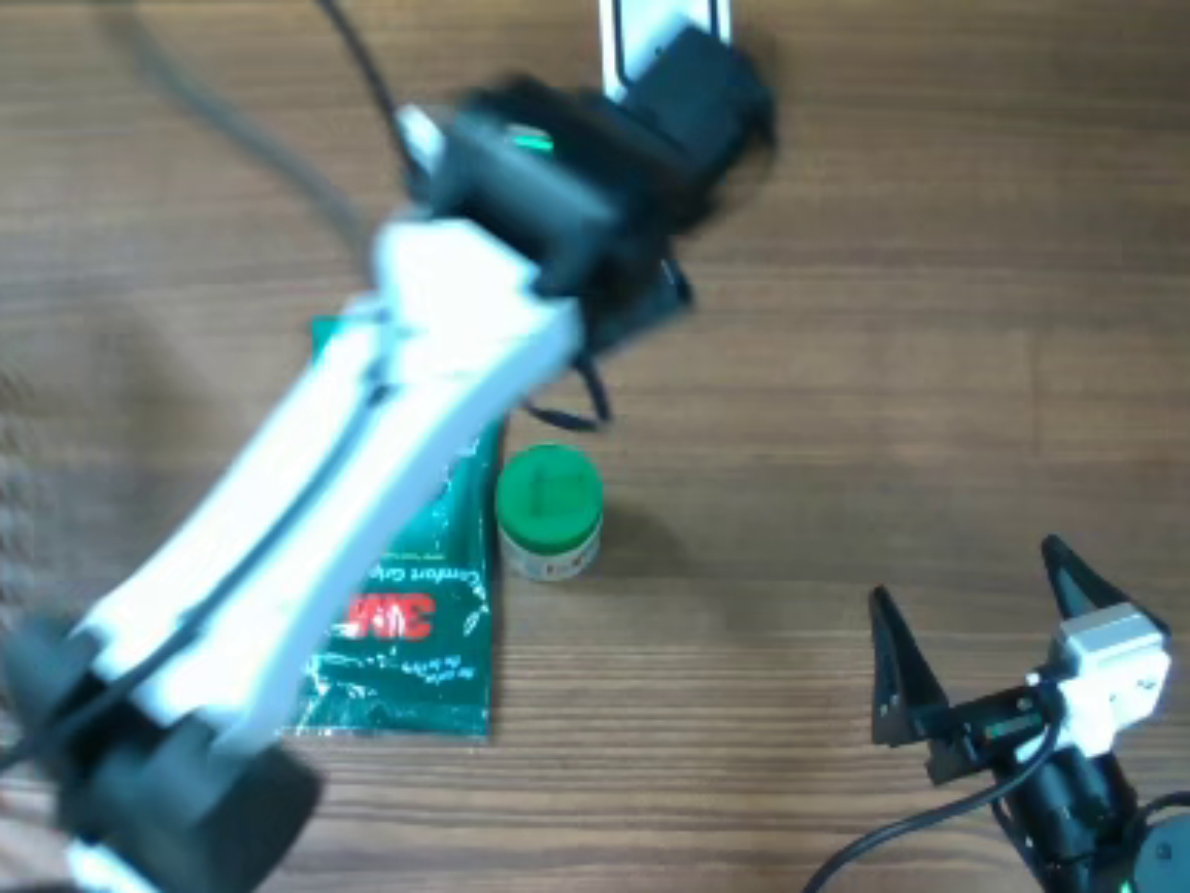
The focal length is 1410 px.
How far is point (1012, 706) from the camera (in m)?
0.677
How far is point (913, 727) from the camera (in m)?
0.676
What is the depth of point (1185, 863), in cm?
58.6
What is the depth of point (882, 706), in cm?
73.0
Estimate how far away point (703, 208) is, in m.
0.571
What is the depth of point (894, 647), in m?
0.704
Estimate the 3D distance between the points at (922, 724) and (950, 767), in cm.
3.9
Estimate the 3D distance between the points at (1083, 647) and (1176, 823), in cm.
16.5
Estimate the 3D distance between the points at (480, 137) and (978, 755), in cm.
37.8
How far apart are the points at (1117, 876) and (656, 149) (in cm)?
36.3
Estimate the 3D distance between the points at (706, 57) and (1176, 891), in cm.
38.9
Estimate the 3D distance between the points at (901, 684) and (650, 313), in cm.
21.7
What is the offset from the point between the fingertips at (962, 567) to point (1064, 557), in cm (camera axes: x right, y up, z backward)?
5.0, 0.5, 1.1
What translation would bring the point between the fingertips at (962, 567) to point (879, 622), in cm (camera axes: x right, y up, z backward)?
-4.6, -2.9, 0.9
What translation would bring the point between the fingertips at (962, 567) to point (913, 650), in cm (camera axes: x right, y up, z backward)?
-3.7, -4.1, 4.1
